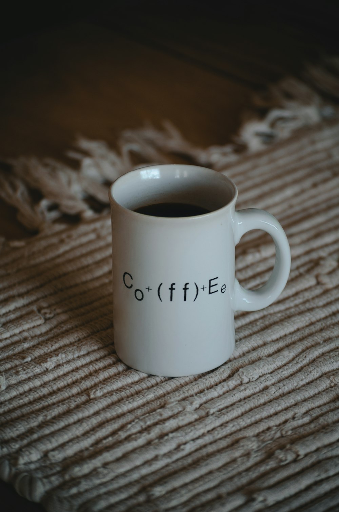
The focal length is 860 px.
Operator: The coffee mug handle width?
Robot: 3.8 cm
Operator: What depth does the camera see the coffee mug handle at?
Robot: About 57.2 cm.
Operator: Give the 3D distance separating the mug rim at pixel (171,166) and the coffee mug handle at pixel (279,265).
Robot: They're about 9.8 cm apart.
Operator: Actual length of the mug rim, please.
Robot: close to 8.1 cm
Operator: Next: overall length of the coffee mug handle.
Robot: That's around 6.5 cm.
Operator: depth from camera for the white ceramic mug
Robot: Approximately 53.1 cm.
